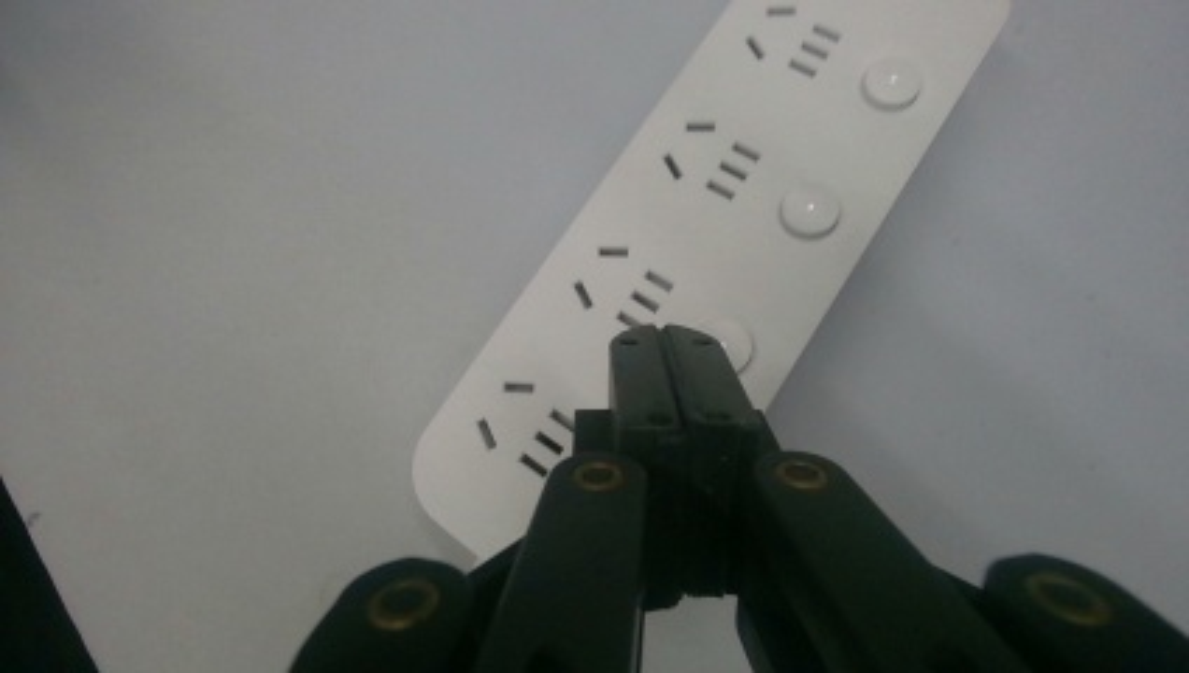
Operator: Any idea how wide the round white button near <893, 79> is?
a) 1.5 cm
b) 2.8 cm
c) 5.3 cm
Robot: a
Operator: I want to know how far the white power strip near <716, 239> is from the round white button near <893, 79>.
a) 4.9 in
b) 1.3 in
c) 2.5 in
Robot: c
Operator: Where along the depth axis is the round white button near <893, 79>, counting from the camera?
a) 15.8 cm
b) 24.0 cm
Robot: a
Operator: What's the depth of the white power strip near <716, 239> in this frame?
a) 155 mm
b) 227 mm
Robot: a
